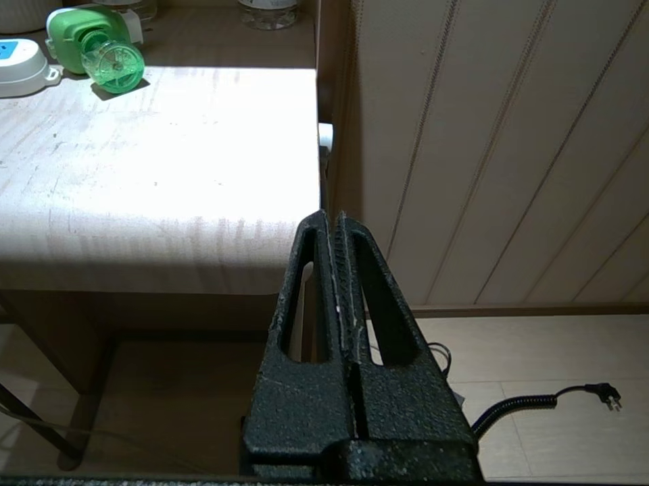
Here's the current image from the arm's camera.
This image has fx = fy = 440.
Prompt: For this image, is the camera closer to the spot at [568, 373] or not, when compared with the spot at [113, 441]?
A. Yes B. No
Response: B

Prompt: I need to know if the spot at [109, 27] is closer than 30 in to the camera.
A. Yes B. No
Response: A

Prompt: What is the distance between the camera and the spot at [239, 385]?
A. 35.3 in B. 136.9 in C. 69.5 in
Response: A

Prompt: Is the spot at [264, 98] or the spot at [119, 379] the nearer one?
A. the spot at [264, 98] B. the spot at [119, 379]
Response: A

Prompt: What distance is the spot at [152, 423] from the camera at?
A. 33.0 in B. 18.8 in
Response: A

